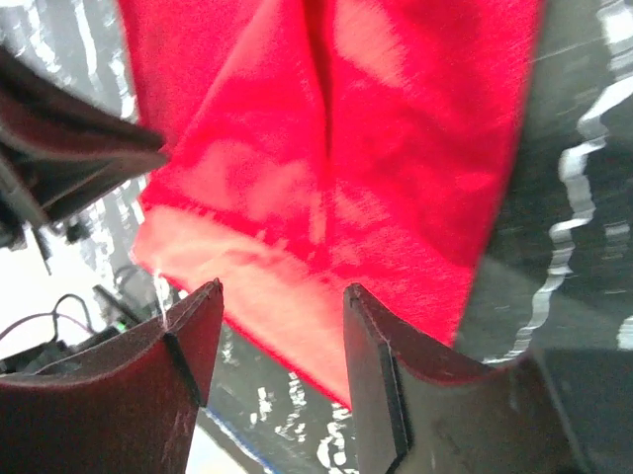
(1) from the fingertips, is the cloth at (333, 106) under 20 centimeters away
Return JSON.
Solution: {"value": true}
